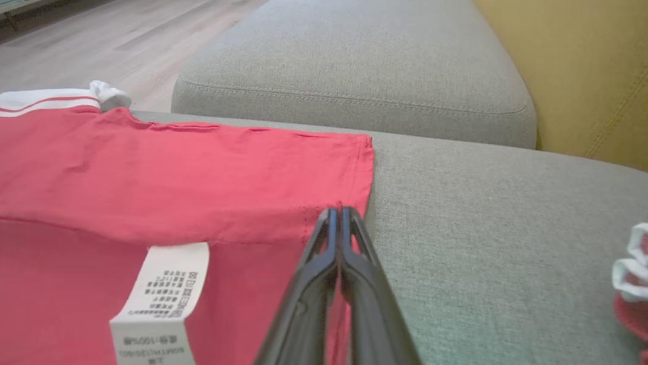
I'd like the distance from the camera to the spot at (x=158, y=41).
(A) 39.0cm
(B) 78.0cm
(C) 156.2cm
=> C
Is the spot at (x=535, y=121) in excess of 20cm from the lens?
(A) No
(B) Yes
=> B
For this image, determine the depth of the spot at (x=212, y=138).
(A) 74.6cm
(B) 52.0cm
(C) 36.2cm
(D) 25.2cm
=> D
